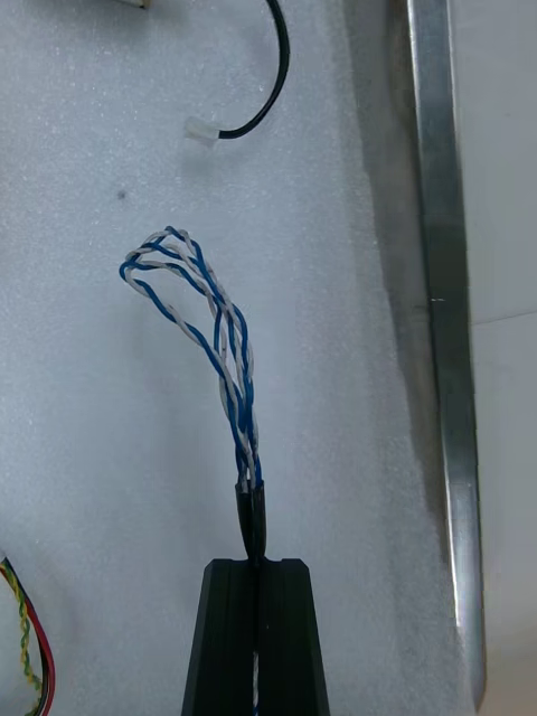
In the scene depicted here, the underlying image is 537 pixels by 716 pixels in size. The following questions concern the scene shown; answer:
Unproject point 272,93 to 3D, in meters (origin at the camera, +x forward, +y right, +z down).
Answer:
(0.127, 0.004, -0.076)

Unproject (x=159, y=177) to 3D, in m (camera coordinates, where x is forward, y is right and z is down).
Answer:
(0.128, -0.029, -0.053)

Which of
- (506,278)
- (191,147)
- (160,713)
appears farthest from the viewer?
(160,713)

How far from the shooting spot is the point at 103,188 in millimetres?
127

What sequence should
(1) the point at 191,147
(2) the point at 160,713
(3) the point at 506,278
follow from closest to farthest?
(1) the point at 191,147, (3) the point at 506,278, (2) the point at 160,713

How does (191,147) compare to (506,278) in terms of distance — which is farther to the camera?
(506,278)

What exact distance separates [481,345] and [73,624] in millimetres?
181

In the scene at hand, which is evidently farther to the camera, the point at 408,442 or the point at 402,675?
the point at 402,675

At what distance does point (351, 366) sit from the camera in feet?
0.497

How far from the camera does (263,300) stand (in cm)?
14.1

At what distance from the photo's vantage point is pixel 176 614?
6.52 inches

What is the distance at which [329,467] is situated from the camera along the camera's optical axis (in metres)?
0.160

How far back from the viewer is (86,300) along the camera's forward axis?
13.4 centimetres

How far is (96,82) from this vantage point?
12.0 centimetres

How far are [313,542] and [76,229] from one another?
0.136 m

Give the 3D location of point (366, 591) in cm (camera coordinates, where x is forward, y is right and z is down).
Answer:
(17.6, 4.3, 9.4)

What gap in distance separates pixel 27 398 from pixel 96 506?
43mm

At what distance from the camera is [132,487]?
0.151 m

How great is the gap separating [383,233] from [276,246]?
3.5 centimetres

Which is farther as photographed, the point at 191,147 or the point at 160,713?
the point at 160,713

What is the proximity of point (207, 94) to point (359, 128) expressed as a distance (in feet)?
0.151

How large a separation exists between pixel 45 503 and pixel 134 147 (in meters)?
0.118

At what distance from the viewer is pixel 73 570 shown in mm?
155
